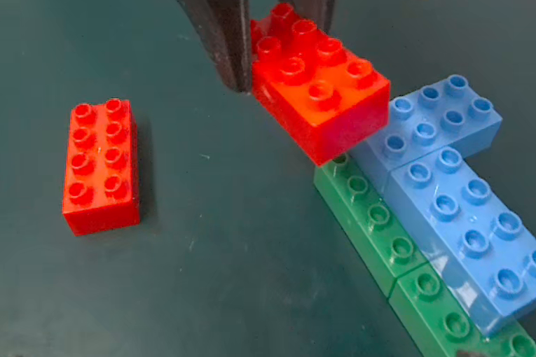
<question>Tell me the width of the blue brick at (499, 271) in the real world. In mm, please. A rough figure will do. Format: JSON</question>
<answer>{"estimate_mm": 36}</answer>
<question>Report the depth value at the green building block at (438, 324). In mm, please. A rough figure will do. Format: JSON</question>
<answer>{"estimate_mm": 188}</answer>
<question>What's the camera's distance to the blue brick at (499, 271) (mm)? A rough figure will do. Format: JSON</question>
<answer>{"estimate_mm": 175}</answer>
